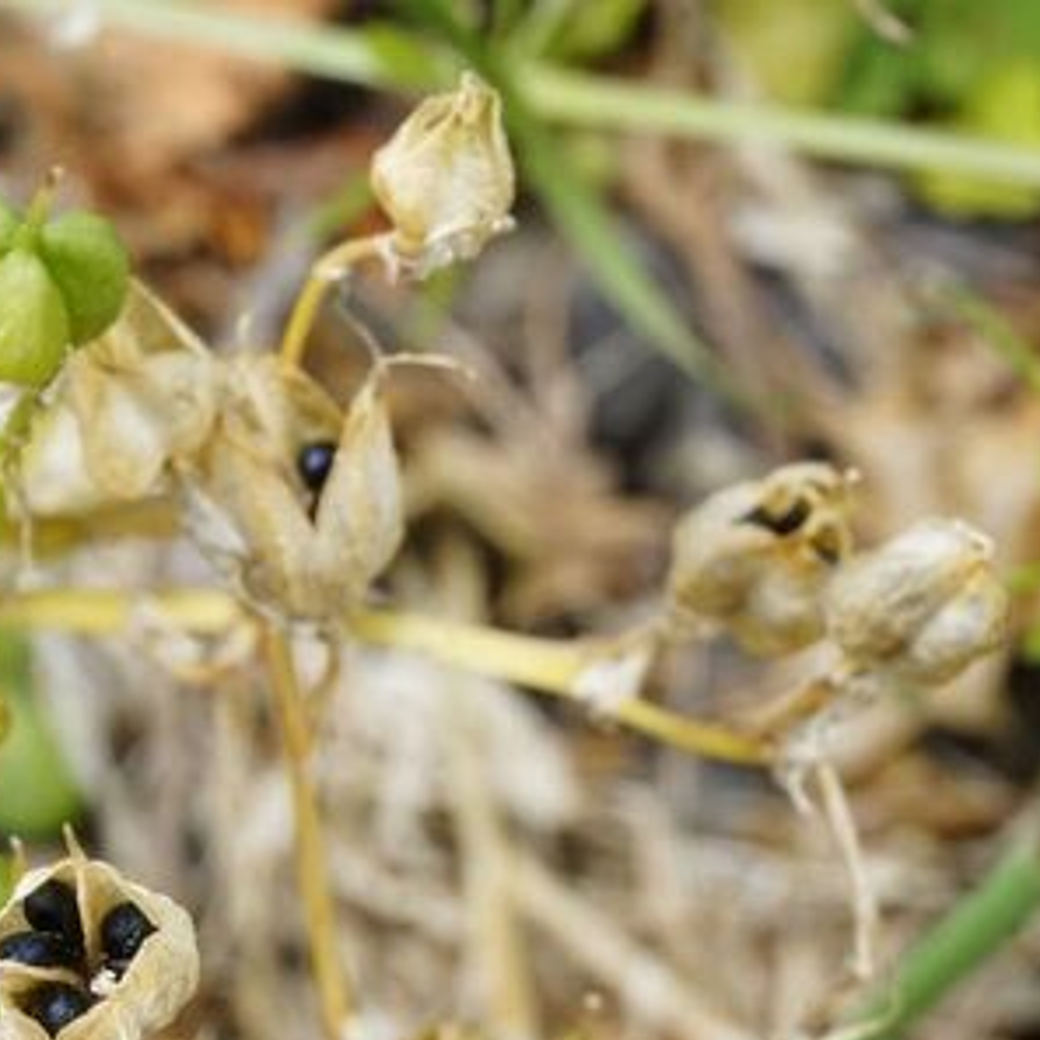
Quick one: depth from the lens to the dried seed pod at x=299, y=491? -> 19 centimetres
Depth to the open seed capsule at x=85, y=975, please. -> 17 centimetres
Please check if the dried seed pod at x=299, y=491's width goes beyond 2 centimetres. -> nope
